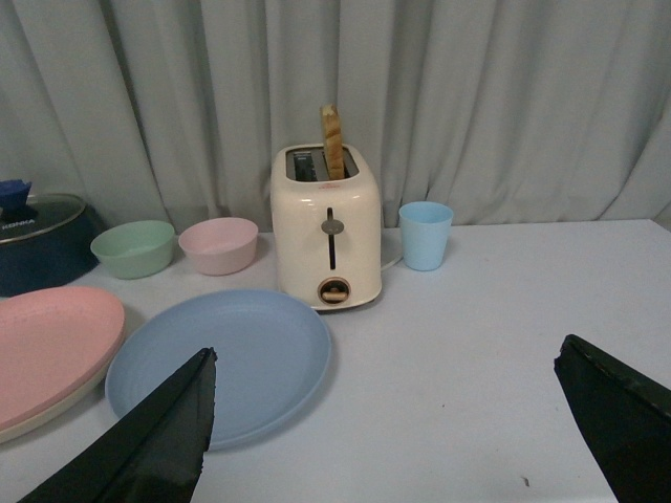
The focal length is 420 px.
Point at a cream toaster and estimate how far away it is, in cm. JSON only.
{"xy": [327, 220], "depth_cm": 45.8}
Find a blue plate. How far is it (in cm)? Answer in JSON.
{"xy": [268, 340], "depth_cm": 49.1}
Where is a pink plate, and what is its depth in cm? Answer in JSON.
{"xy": [61, 334], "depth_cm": 50.2}
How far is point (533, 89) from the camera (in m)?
0.597
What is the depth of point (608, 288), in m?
0.574
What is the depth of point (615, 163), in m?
0.671
